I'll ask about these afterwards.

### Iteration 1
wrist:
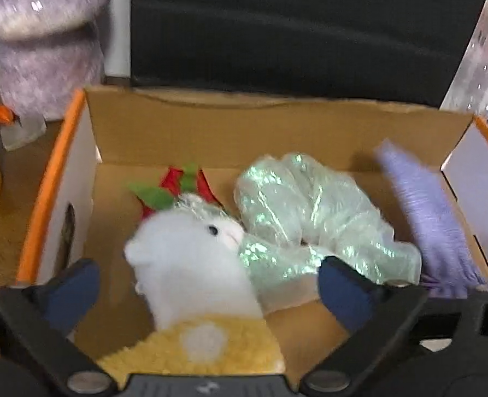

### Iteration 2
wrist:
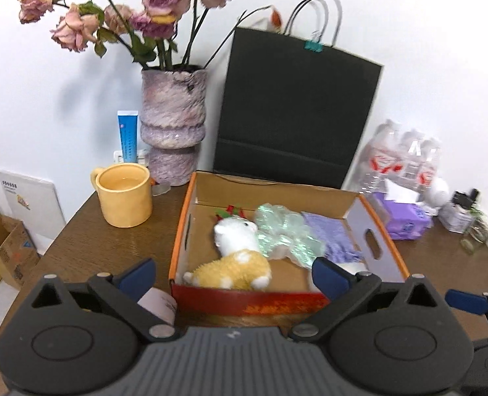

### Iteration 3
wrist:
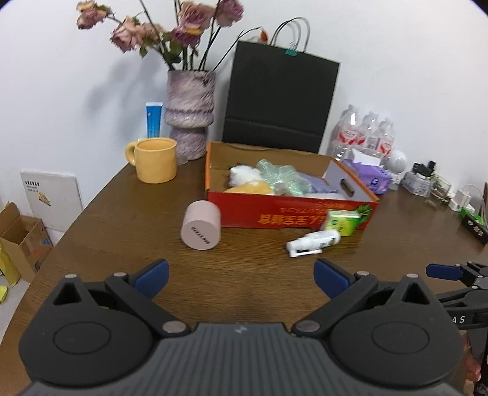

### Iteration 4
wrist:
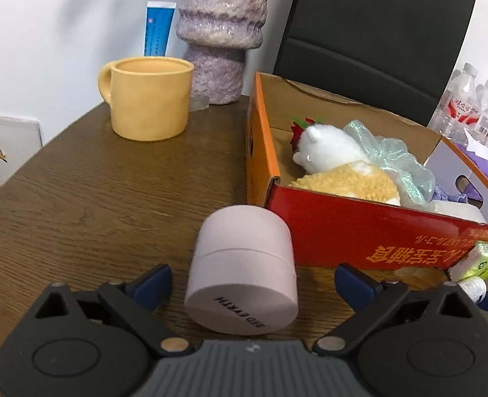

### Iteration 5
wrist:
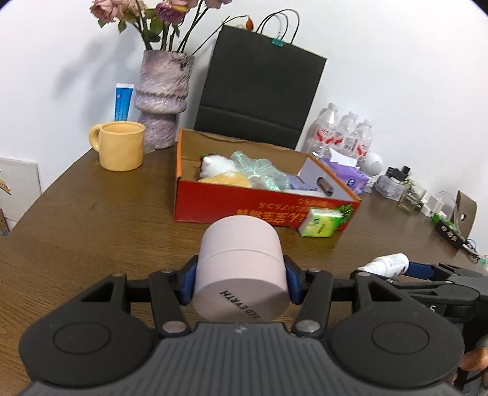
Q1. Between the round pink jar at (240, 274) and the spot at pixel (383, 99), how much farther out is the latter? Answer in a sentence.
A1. Taking the round pink jar at (240, 274) as the reference, the spot at pixel (383, 99) is farther away by 497 mm.

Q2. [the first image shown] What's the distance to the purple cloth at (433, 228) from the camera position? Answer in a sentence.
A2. The distance from the camera to the purple cloth at (433, 228) comes out to 283 mm.

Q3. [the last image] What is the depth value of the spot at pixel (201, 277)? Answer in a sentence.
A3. Looking through the camera, the spot at pixel (201, 277) is about 109 mm away.

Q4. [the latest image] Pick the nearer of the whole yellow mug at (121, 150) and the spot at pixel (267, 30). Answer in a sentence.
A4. Between the whole yellow mug at (121, 150) and the spot at pixel (267, 30), the one closer to the camera is the whole yellow mug at (121, 150).

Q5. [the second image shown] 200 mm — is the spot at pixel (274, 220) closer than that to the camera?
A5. No.

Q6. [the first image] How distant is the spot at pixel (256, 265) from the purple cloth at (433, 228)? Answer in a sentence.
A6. The spot at pixel (256, 265) lies at a distance from the purple cloth at (433, 228) of about 147 mm.

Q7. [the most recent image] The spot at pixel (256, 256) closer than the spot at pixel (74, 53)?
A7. Yes.

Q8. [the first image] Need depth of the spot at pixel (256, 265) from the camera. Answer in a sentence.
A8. Measured from the camera, the spot at pixel (256, 265) is 226 mm away.

